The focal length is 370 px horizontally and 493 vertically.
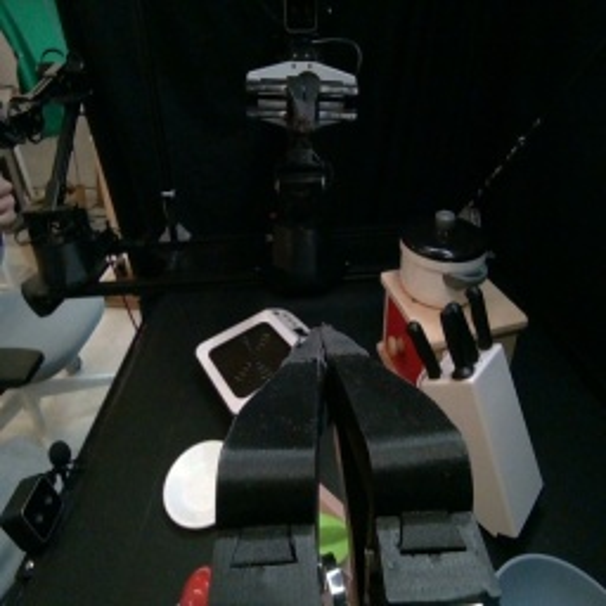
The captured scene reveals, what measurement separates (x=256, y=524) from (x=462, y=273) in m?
0.482

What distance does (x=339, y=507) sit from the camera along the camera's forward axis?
425mm

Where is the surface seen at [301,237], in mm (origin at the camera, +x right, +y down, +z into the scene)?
(-7, -93, 740)

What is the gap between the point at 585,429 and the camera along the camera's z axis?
50.8cm

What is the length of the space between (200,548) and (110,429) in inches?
8.43

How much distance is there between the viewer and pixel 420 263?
51.4 centimetres

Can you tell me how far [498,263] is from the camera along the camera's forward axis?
86.3cm

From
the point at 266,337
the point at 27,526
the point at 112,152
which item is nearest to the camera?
the point at 27,526

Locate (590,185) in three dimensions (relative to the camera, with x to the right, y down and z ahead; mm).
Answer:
(478, -144, 616)

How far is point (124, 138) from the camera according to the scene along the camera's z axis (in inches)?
32.74

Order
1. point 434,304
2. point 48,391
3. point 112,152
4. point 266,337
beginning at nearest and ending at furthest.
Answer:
point 434,304, point 266,337, point 112,152, point 48,391

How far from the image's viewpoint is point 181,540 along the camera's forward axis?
1.326ft

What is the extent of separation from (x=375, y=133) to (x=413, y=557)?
88.4 cm

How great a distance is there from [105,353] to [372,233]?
53.05 inches

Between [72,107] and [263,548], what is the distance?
0.842m

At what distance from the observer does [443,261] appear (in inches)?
19.55

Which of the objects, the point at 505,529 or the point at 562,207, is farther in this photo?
the point at 562,207

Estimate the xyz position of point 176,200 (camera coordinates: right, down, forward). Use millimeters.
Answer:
(-309, -181, 890)

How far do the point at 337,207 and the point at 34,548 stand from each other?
76.1cm

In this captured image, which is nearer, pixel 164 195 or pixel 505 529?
pixel 505 529

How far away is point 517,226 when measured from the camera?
2.667 feet

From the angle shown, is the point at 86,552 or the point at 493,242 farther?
the point at 493,242

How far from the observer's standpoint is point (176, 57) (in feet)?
2.559
